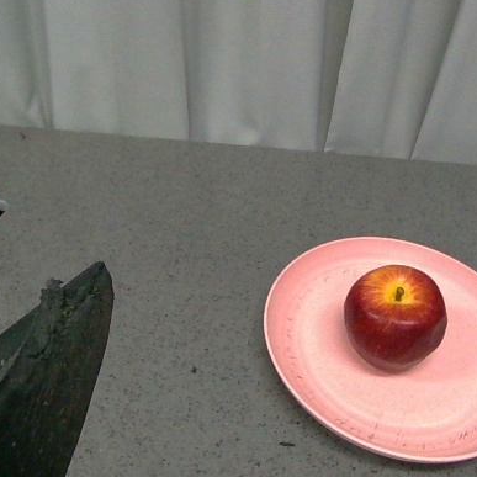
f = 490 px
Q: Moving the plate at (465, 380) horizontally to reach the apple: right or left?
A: left
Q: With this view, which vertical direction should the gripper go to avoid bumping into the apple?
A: up
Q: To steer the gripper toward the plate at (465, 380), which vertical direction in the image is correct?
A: down
